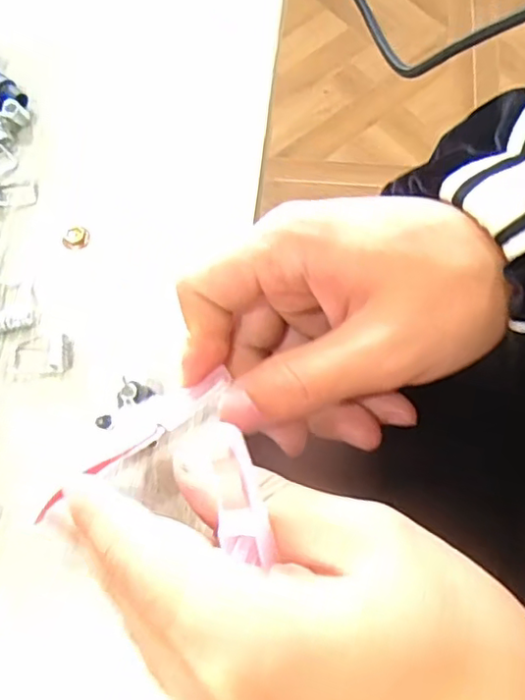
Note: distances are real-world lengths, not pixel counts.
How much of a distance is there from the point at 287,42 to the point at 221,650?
52.63 inches

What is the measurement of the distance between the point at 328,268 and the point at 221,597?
0.10 metres

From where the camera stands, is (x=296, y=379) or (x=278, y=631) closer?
(x=278, y=631)

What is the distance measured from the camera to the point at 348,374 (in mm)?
183

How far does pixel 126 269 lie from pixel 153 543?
0.14m

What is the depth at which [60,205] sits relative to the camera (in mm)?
272

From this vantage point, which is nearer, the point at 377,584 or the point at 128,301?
the point at 377,584

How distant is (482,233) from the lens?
18.6cm

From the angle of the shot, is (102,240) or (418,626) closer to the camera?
(418,626)

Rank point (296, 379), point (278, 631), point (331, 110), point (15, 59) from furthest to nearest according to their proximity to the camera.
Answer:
1. point (331, 110)
2. point (15, 59)
3. point (296, 379)
4. point (278, 631)

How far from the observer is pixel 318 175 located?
1.12 m

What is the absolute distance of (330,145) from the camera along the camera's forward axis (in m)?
1.14

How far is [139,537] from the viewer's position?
157 mm

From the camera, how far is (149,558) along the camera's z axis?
0.15 metres

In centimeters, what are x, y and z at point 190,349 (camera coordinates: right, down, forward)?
(-2.4, -0.1, 20.5)

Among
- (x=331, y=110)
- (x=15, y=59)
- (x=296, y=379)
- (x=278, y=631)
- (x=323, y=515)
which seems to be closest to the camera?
(x=278, y=631)

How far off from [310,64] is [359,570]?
4.233 ft

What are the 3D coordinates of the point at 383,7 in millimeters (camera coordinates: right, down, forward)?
(244, -693, 1191)

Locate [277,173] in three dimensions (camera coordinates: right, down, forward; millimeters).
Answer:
(28, -329, 1117)

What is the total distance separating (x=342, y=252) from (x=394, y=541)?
83 mm

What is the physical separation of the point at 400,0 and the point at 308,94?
0.875 ft

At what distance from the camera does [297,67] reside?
1.25 meters

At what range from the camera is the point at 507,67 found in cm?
117.5
